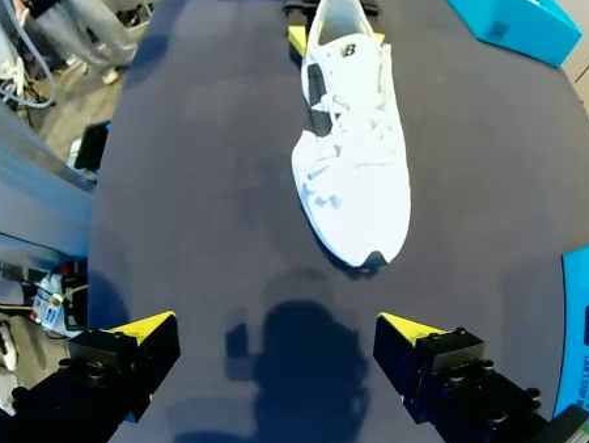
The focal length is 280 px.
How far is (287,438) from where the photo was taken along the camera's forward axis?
223mm

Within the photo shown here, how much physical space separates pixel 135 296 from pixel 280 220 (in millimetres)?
186

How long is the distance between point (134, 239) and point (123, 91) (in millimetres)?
256

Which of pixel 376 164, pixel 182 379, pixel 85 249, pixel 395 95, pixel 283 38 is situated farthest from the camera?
pixel 85 249

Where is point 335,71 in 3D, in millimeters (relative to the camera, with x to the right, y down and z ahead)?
(39, -135, 222)

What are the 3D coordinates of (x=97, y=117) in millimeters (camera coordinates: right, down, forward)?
(-1204, -643, 1290)

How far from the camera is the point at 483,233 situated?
0.269 meters

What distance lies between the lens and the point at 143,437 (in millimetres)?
219

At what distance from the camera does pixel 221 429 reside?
22.6cm

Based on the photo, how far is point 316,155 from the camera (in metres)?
0.234

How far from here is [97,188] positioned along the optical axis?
30.2cm

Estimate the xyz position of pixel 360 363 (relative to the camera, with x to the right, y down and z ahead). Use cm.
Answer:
(6.7, 14.0, 24.2)

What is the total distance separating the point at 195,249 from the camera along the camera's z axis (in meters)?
0.277

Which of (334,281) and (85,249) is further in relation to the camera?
(85,249)

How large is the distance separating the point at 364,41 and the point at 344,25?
0.268 feet

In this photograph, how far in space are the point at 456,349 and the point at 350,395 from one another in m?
0.218

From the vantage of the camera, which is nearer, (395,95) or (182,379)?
(182,379)

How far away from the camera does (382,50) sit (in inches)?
8.65

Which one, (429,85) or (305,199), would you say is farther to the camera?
(429,85)

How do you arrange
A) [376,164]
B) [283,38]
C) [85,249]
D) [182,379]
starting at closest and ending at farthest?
[376,164] → [182,379] → [283,38] → [85,249]

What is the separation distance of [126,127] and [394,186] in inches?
14.01

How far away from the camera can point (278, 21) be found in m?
0.366

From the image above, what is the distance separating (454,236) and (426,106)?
0.567 feet
